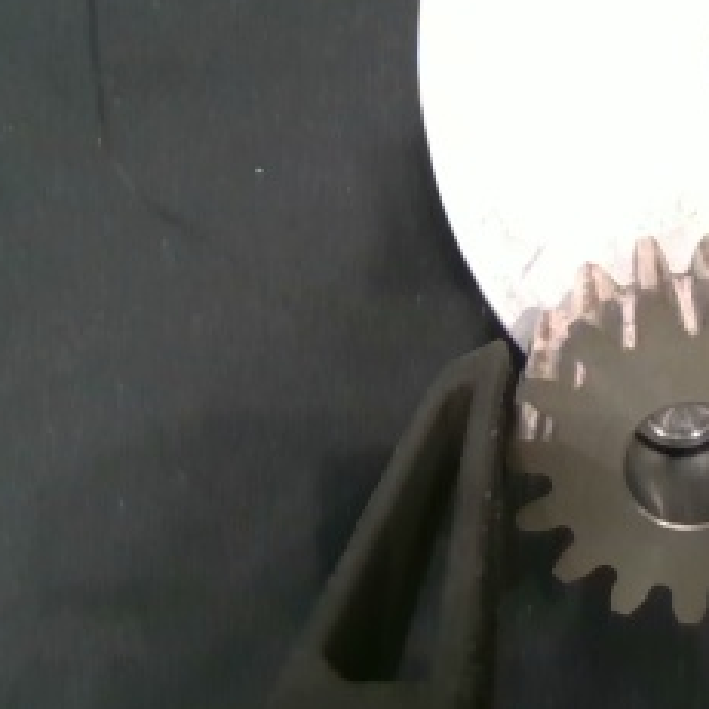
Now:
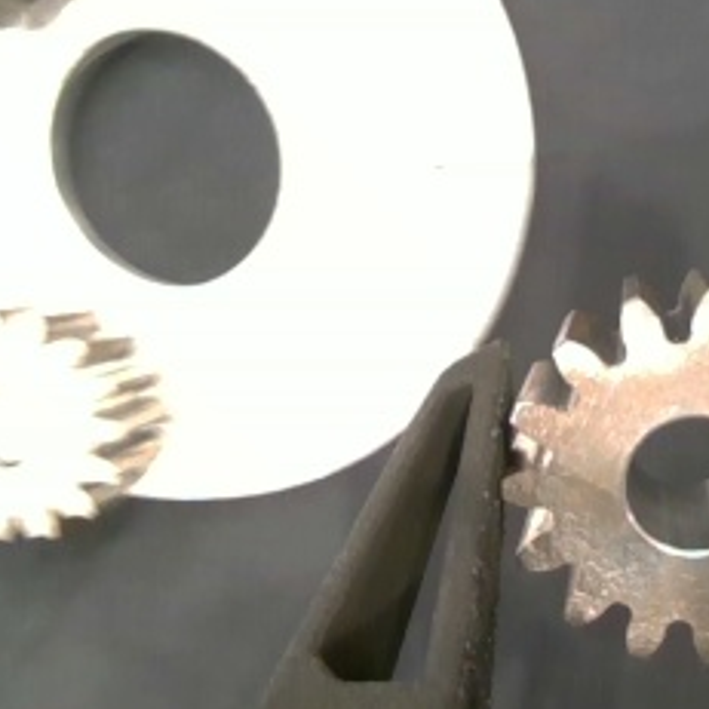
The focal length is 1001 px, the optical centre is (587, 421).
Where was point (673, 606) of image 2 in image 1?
moved
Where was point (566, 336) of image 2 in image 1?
moved
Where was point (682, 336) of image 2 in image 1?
moved
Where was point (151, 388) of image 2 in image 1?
out of view
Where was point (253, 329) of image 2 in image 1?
out of view
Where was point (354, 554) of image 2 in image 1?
on the gripper
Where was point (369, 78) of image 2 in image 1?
out of view
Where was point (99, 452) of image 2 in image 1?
out of view
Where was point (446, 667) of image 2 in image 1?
on the gripper
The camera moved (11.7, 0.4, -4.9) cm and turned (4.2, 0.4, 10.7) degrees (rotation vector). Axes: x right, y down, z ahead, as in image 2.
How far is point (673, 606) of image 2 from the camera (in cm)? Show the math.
Match in image 1: it moved, so can't triangulate
Depth ≈ 11.2 cm
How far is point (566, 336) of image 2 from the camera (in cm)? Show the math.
Match in image 1: it moved, so can't triangulate
Depth ≈ 10.7 cm
